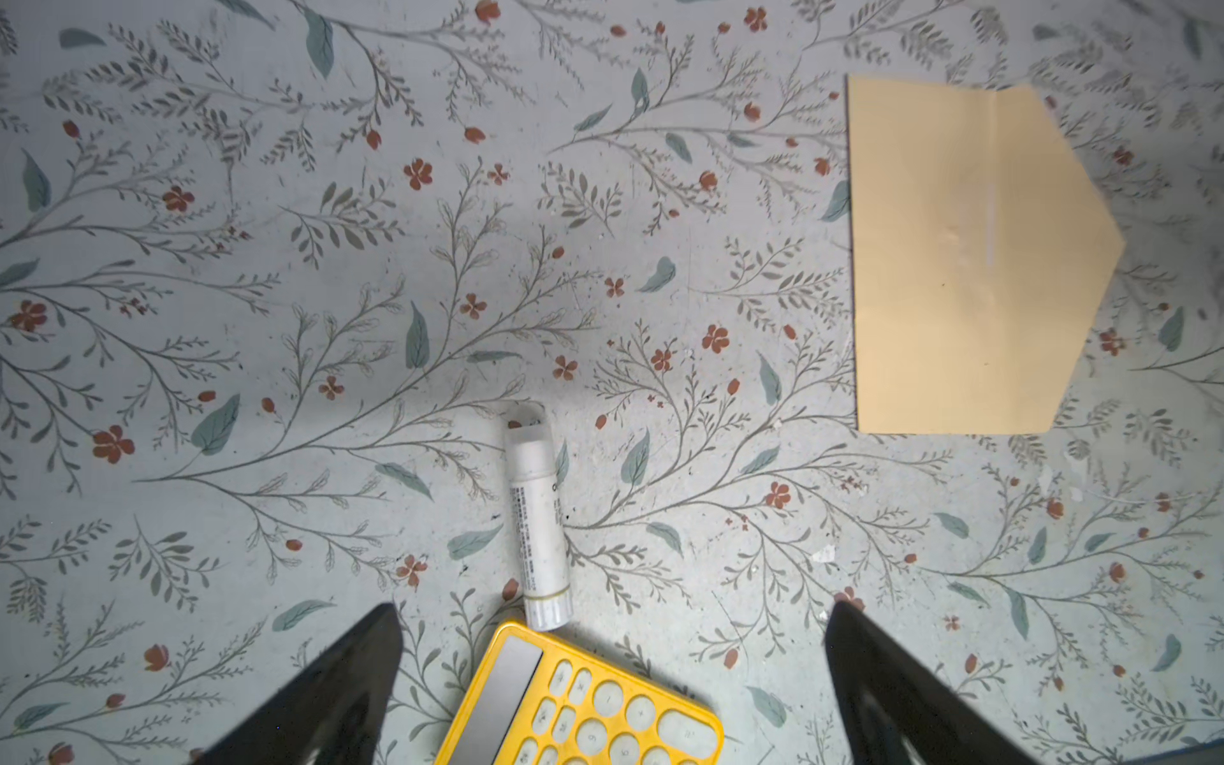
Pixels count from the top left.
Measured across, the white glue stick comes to 0.9 inches.
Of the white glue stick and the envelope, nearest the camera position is the white glue stick.
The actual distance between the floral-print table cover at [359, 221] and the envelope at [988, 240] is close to 15.7 inches.
